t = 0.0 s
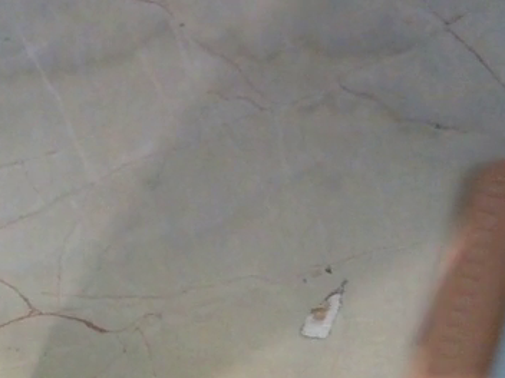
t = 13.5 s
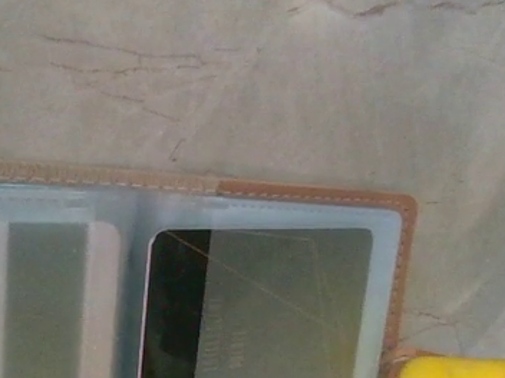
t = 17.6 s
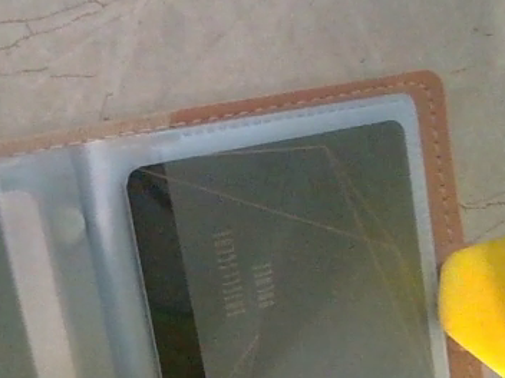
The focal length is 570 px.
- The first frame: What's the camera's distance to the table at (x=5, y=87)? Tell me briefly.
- Roughly 0.077 m from the viewpoint.
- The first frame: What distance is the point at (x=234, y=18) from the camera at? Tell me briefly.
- Close to 0.088 m.
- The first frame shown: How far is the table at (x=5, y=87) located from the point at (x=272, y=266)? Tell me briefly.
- It's about 0.050 m.
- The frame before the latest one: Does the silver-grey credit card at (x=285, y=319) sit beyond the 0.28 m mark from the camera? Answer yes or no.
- No.
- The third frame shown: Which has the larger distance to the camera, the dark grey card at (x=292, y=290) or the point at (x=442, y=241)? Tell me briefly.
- The point at (x=442, y=241) is the more distant one.
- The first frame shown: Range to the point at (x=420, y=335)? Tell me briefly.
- About 0.105 m.
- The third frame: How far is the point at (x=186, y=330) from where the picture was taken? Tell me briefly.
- I'd say 0.091 m.
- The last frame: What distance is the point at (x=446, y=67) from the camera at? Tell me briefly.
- It's 0.125 m away.
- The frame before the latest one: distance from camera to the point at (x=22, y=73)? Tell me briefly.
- The depth is 0.089 m.
